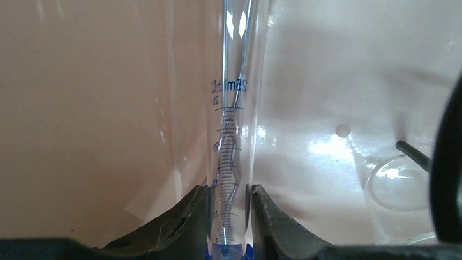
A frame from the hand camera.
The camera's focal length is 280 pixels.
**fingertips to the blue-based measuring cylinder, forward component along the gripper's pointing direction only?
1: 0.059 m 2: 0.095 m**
1

